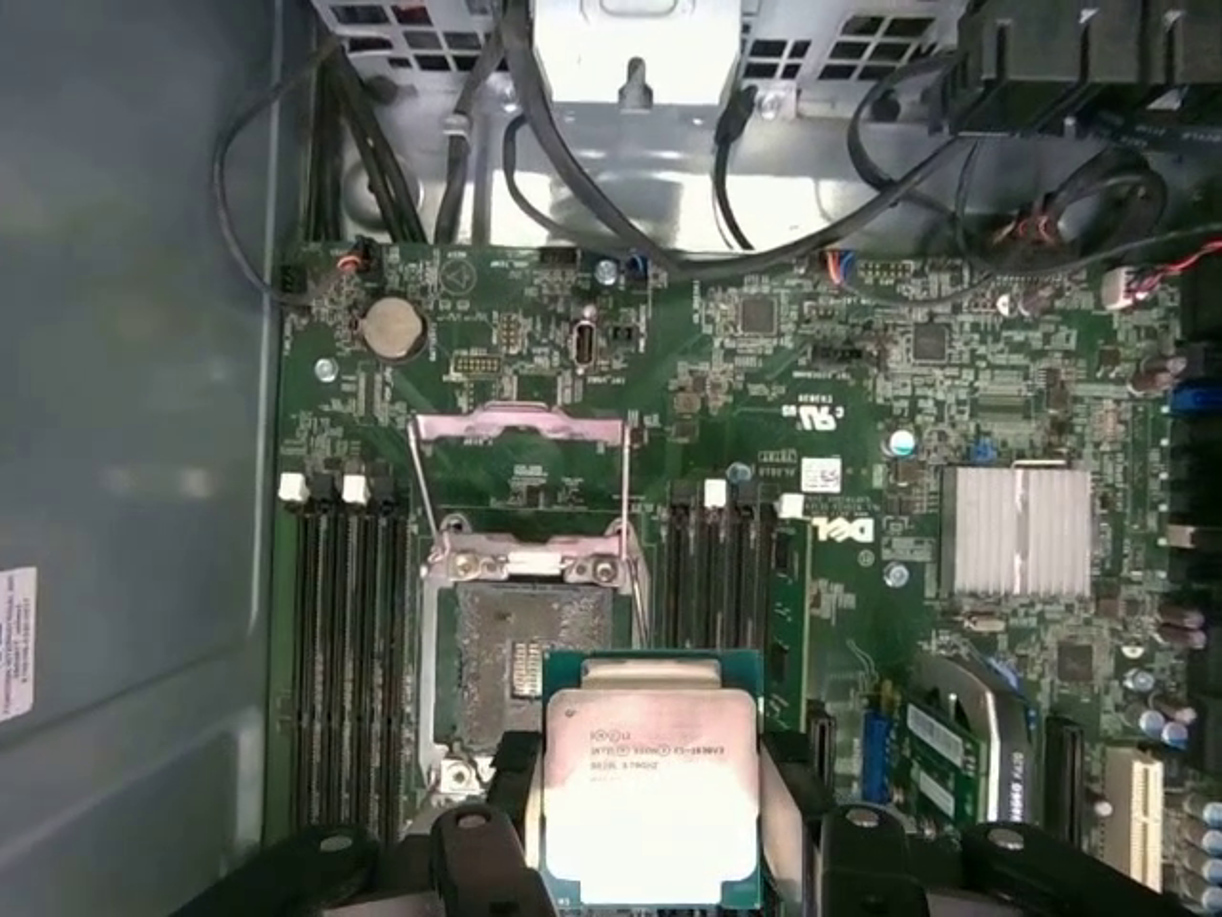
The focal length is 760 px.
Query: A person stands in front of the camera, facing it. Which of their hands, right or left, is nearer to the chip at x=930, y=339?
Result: left
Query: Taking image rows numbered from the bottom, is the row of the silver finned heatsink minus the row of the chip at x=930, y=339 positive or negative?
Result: negative
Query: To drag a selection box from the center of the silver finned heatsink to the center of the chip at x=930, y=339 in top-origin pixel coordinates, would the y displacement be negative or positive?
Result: negative
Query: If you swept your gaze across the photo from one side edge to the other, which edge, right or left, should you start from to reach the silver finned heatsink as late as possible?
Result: left
